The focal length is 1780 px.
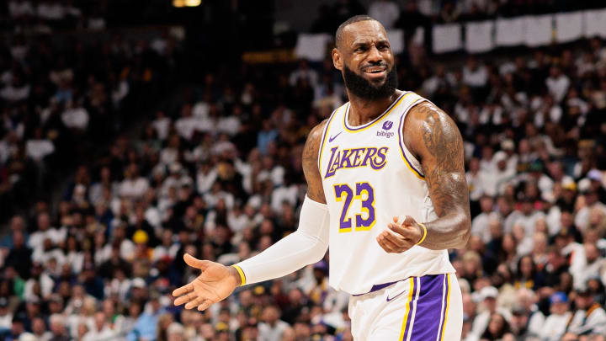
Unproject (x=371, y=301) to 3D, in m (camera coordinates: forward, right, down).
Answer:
(9.20, 0.36, 0.68)

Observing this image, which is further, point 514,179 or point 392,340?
point 514,179

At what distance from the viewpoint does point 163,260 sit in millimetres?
28812

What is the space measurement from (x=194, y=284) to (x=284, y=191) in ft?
68.8

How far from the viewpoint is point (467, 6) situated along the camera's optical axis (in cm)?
3703

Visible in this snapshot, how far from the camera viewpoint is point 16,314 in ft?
95.4

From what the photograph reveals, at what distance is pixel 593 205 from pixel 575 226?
0.38 m

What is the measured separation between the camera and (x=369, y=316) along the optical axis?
9156mm

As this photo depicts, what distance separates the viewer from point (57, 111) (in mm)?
38000

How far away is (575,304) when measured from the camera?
21203 millimetres

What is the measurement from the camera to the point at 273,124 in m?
34.6

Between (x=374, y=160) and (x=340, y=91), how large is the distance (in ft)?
85.1

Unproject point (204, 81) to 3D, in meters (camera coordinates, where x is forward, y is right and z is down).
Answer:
(41.75, -2.30, -2.10)

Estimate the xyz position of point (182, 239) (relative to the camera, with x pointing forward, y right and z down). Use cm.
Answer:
(2941, -200, 114)

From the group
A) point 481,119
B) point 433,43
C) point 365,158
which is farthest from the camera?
point 433,43

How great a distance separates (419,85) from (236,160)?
373cm

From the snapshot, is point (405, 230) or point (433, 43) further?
point (433, 43)

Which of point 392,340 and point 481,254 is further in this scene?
point 481,254

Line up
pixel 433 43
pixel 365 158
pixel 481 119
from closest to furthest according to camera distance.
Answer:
1. pixel 365 158
2. pixel 481 119
3. pixel 433 43

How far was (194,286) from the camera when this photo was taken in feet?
30.5

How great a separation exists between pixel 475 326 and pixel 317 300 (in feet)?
12.2

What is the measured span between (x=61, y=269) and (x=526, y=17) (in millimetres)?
10300

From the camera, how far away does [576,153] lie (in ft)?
89.1
